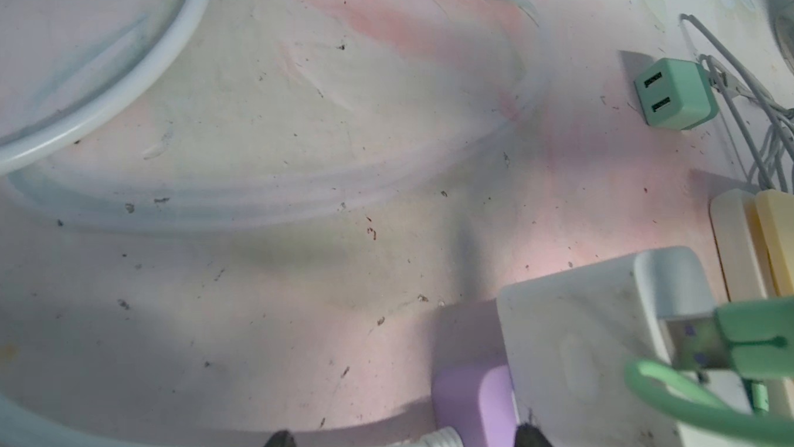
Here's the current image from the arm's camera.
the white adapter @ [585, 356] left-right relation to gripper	right
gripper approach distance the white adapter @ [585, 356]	1.9 cm
